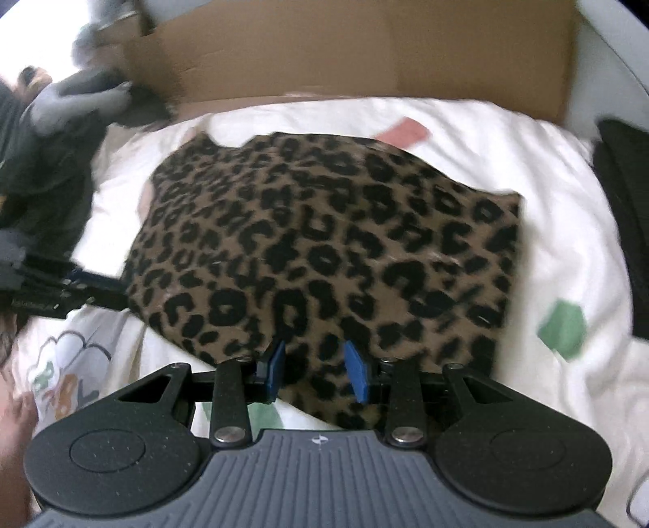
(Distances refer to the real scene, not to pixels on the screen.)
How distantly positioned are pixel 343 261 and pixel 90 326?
24.0 cm

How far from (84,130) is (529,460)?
70.7cm

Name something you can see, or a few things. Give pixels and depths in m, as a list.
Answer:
- leopard-print garment [325,252]: 0.192 m
- cardboard sheet [365,53]: 0.337 m

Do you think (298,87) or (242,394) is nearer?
(242,394)

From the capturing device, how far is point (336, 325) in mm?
167

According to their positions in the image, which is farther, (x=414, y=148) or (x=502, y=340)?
(x=414, y=148)

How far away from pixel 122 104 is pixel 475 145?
2.349ft

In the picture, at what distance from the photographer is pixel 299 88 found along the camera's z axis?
1.456ft

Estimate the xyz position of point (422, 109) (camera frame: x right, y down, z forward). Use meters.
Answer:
(0.125, -0.191, 0.308)

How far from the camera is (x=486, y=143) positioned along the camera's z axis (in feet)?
0.826

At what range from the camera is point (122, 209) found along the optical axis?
0.326 m

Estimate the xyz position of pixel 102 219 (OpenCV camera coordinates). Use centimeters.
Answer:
(-30.0, -6.7, 33.0)

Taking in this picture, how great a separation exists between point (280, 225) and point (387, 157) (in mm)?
95

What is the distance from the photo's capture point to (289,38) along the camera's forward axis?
36.6 centimetres

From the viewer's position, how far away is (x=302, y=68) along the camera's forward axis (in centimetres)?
40.5

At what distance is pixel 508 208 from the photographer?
17.4cm

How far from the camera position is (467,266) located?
164 millimetres
